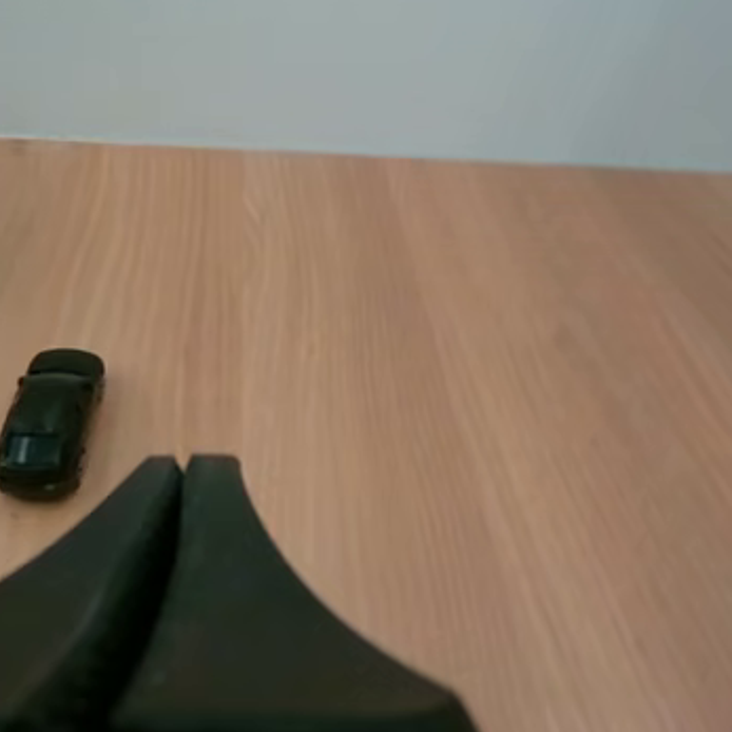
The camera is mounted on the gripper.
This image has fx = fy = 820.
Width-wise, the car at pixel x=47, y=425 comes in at 2.7 cm.
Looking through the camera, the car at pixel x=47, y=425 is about 26.6 cm away.
